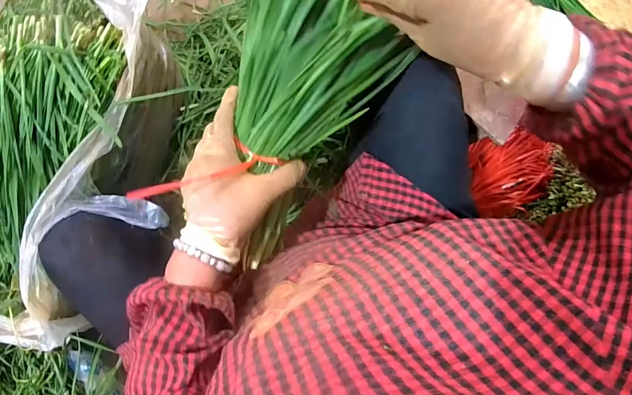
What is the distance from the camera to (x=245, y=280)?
1.359ft

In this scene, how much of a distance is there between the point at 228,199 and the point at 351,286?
14.0 cm

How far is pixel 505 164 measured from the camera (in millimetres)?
773

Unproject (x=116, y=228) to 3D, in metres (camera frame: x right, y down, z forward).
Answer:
(-0.237, 0.035, 0.421)

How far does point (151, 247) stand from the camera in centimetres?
46.4

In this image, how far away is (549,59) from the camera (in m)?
0.191

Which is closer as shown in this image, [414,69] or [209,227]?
[209,227]

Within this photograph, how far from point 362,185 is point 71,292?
1.202ft

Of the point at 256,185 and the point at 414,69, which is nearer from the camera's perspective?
the point at 256,185

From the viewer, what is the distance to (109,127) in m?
0.407

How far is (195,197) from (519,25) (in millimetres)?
300

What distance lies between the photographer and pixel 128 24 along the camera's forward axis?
1.250 ft

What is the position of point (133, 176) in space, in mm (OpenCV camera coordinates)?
(-282, -34, 559)

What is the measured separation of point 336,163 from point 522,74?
52.0cm

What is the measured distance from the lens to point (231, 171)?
343mm

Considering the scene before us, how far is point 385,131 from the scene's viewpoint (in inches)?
16.65

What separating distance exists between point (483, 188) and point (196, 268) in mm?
627

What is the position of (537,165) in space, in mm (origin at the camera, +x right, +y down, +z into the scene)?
(501, -75, 779)

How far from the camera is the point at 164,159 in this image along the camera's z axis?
2.222 feet

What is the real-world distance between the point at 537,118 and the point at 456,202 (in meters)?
0.190
